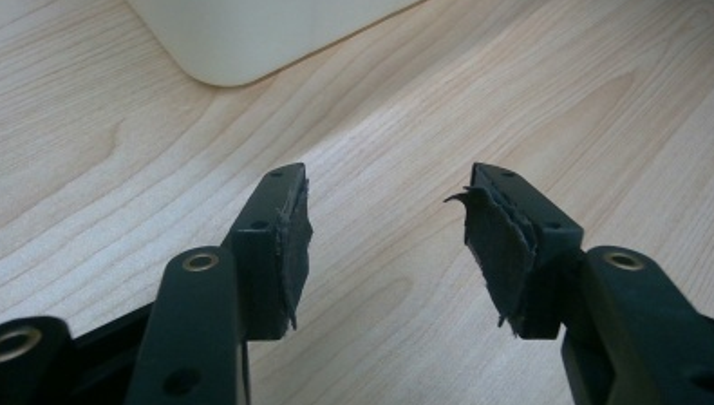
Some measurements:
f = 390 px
Q1. Which is further off, point (675,33) or the matt pale wood-grain table located at (557,93)?
A1. point (675,33)

Q2. Find the distance between point (78,96) and point (438,56). [millimeters] Just the number.
A2. 174

Q3. How far does point (413,322) lie from the point of view of this shot? [millimeters] Just the number.
A3. 149

